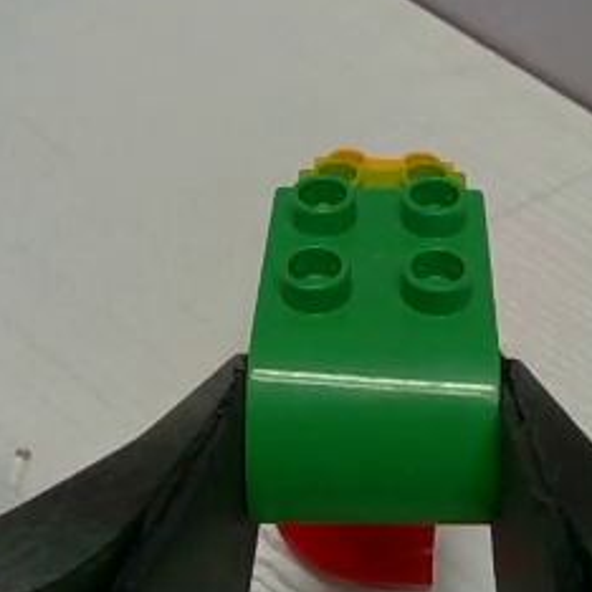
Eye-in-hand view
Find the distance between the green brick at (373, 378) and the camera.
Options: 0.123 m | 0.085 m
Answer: 0.123 m
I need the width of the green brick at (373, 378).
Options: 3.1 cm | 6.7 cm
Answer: 3.1 cm
